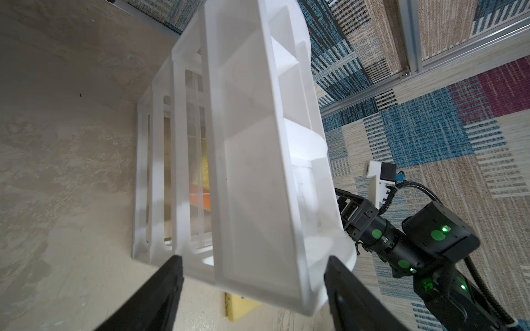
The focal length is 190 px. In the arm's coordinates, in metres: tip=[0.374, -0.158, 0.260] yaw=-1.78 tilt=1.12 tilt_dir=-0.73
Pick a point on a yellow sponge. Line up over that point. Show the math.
Yellow sponge: at (238, 305)
Going straight down, the gripper lands at: (256, 265)
Error right in the picture: about 0.188 m (measured parallel to the ground, though from here the point appears left of the landing spot)
Error up in the picture: about -0.076 m
Picture right, in the arm's axes = (cos(yaw), sin(yaw)) = (cos(-1.78), sin(-1.78)) = (-0.208, -0.978)
Picture up, in the arm's axes = (-sin(yaw), cos(yaw)) = (0.978, -0.208)
Move = error right * picture right + error up * picture up = 0.188 * (-0.208, -0.978) + (-0.076) * (0.978, -0.208) = (-0.113, -0.168) m
New position = tip + move = (0.374, -0.158) + (-0.113, -0.168) = (0.261, -0.326) m
Distance to move = sqrt((-0.113)^2 + (-0.168)^2) = 0.202 m
Lined up before the move (within 0.02 m)? 0.202 >= 0.02, so no
